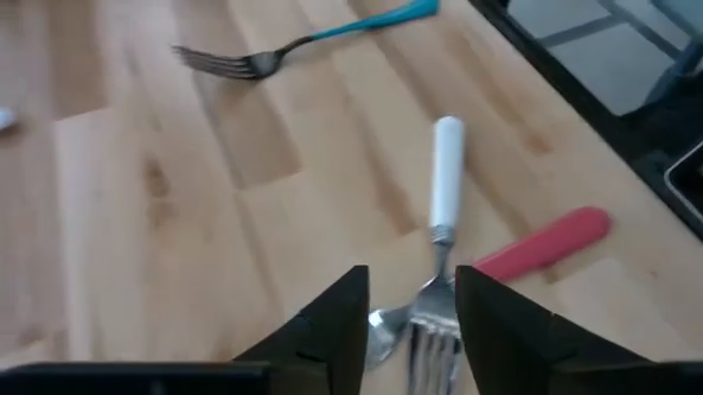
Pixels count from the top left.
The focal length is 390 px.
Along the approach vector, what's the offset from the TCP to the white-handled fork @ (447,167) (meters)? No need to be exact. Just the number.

0.12

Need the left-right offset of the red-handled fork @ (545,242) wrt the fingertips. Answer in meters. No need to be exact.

0.08 right

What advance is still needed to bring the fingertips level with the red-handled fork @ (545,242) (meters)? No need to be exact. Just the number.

0.09

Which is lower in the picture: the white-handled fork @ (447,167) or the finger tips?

the finger tips

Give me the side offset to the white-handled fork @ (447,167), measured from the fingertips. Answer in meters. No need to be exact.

0.03 right

